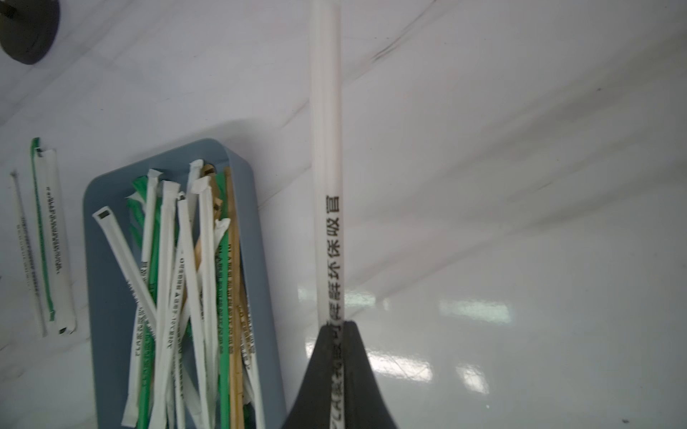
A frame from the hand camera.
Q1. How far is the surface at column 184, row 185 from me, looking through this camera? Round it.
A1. The depth is 25 centimetres.

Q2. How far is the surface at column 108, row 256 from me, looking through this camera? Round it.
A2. The depth is 25 centimetres.

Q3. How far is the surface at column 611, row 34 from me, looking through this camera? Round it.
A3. The depth is 17 centimetres.

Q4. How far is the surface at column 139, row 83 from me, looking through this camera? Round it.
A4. The depth is 28 centimetres.

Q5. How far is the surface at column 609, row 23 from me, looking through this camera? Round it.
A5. The depth is 17 centimetres.

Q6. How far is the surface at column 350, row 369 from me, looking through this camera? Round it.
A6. The depth is 7 centimetres.

